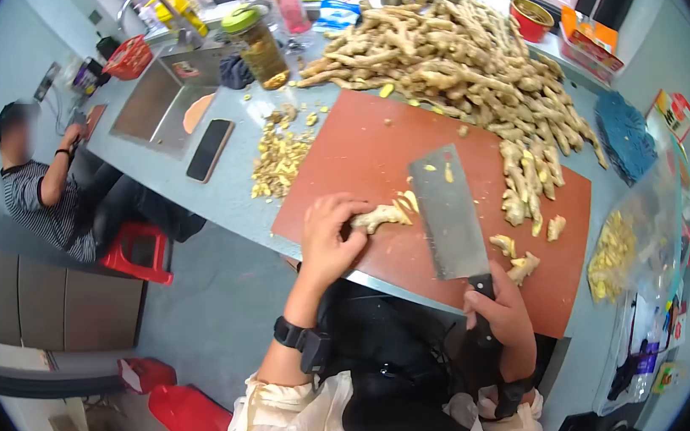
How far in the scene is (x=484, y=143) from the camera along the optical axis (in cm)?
38.3

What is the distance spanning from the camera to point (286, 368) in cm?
32.3

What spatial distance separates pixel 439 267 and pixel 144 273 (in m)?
1.552

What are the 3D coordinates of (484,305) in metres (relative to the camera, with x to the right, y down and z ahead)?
(0.171, 0.112, 0.271)

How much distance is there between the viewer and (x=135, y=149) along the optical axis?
0.548 metres

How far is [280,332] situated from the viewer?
0.330 m

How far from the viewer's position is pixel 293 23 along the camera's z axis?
0.522 meters

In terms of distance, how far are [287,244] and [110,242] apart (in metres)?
1.209

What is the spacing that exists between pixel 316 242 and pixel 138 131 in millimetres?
1524

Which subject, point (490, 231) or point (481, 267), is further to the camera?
point (490, 231)

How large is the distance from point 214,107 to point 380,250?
1.663 feet

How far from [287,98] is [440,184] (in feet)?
1.207

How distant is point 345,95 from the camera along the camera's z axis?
45.9cm

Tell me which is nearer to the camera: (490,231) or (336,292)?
(490,231)

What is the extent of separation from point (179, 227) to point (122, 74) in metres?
0.889

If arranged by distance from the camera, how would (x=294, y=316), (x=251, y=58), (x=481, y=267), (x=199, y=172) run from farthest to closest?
(x=199, y=172) → (x=251, y=58) → (x=294, y=316) → (x=481, y=267)

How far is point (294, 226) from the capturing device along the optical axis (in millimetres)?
414

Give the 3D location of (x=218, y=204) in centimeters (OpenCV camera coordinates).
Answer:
(-24.7, -2.0, 46.7)

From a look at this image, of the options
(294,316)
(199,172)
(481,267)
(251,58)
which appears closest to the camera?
(481,267)

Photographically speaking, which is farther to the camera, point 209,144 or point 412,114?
point 209,144

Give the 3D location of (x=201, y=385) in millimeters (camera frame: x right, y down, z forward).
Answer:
(-867, 1057, 1152)

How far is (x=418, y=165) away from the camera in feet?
1.162

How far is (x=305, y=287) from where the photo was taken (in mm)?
340
